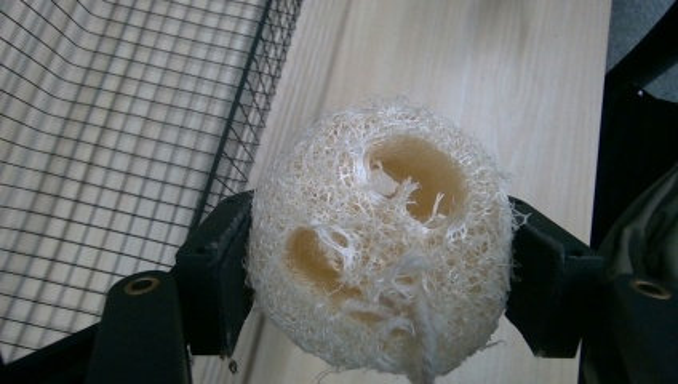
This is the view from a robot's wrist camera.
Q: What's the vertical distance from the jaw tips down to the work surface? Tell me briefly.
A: The tips are 0.123 m up.
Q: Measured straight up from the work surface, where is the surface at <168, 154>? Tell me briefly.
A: Its height is 0.000 m.
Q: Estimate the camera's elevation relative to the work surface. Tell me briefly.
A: The camera is at 0.235 m.
